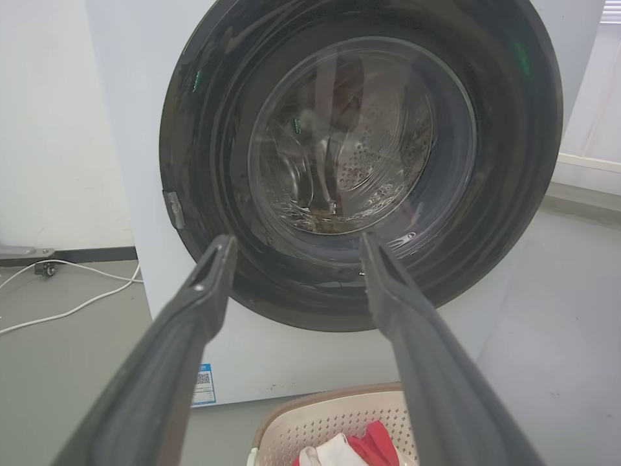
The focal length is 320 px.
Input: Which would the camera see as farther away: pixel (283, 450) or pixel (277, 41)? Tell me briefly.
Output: Pixel (283, 450) sits farther back.
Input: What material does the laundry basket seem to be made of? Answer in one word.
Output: Plastic
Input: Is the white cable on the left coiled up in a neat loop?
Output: No, it trails loosely across the floor.
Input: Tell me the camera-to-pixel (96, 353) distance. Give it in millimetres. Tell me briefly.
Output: Pixel (96, 353) sits about 735 millimetres away.
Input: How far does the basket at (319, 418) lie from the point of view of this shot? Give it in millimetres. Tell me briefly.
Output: Somewhere near 501 millimetres.
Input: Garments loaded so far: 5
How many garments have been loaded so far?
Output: 5 garments
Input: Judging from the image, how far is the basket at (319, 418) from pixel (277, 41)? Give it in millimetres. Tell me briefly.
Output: About 526 millimetres apart.
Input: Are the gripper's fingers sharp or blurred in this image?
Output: Somewhat blurred.
